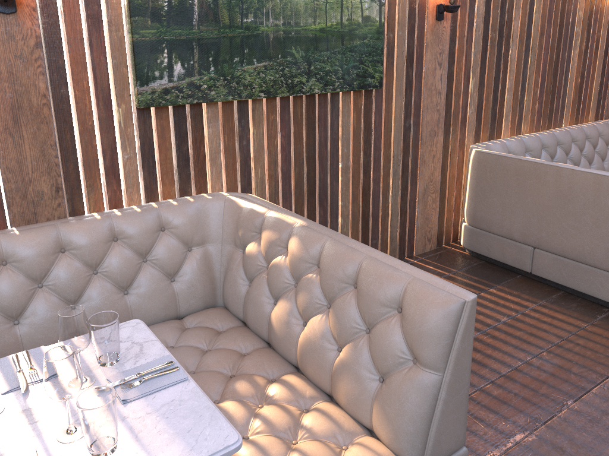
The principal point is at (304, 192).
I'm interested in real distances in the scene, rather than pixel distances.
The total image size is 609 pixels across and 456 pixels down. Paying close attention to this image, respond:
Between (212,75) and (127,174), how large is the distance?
2.26 ft

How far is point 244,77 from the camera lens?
2.92 m

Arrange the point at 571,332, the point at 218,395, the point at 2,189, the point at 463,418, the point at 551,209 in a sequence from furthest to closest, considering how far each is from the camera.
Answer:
1. the point at 551,209
2. the point at 571,332
3. the point at 2,189
4. the point at 218,395
5. the point at 463,418

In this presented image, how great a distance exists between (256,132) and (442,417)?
6.27 ft

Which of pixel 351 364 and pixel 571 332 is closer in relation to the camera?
pixel 351 364

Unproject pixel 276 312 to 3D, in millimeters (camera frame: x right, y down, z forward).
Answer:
(-125, 542, 2372)

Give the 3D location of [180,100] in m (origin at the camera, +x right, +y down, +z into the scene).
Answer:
(-0.64, -0.48, 2.74)

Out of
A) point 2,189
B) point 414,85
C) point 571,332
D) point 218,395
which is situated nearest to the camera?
point 218,395

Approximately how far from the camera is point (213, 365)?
229 cm

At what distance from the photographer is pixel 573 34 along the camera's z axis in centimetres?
481

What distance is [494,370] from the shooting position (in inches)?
108

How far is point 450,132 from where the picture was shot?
13.6 ft

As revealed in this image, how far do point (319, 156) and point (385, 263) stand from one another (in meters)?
1.55

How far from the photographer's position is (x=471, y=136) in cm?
429

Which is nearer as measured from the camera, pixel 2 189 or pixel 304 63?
pixel 2 189

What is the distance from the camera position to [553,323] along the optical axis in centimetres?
319

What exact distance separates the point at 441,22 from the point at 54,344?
10.6ft

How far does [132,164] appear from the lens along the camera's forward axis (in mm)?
2734

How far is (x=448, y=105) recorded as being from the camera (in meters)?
4.04

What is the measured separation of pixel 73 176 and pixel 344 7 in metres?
1.83

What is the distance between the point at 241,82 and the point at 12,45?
1.11 meters

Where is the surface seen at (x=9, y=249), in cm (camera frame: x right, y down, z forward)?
(-129, 25, 230)
